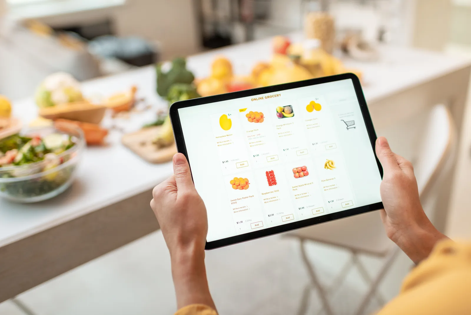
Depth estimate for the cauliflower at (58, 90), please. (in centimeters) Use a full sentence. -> The cauliflower at (58, 90) lies at roughly 181.2 centimeters from the camera.
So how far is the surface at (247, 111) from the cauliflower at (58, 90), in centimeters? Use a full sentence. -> The actual distance between the surface at (247, 111) and the cauliflower at (58, 90) is close to 76.7 centimeters.
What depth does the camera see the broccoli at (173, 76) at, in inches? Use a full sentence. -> Looking through the camera, the broccoli at (173, 76) is about 77.8 inches away.
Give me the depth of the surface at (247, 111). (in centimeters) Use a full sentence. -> The estimated depth of the surface at (247, 111) from the camera is 135.8 centimeters.
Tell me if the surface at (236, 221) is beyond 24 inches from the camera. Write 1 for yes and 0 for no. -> 1
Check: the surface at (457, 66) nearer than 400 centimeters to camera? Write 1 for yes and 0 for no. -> 1
